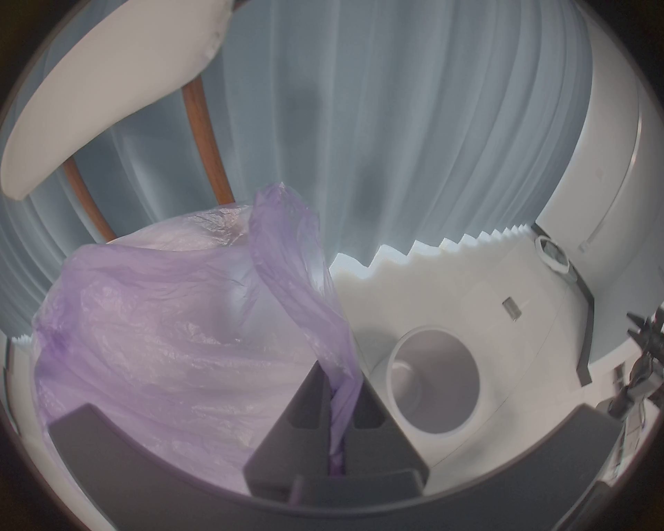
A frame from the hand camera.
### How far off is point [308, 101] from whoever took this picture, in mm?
I'd say 254 millimeters.

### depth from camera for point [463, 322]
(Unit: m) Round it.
Point [463, 322] sits about 0.59 meters away.

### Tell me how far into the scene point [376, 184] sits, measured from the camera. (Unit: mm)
Its depth is about 449 millimeters.

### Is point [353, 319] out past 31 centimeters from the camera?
yes

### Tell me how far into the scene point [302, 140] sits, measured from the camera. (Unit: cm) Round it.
I'd say 32 centimeters.

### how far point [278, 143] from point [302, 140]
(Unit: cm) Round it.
They're about 6 centimeters apart.

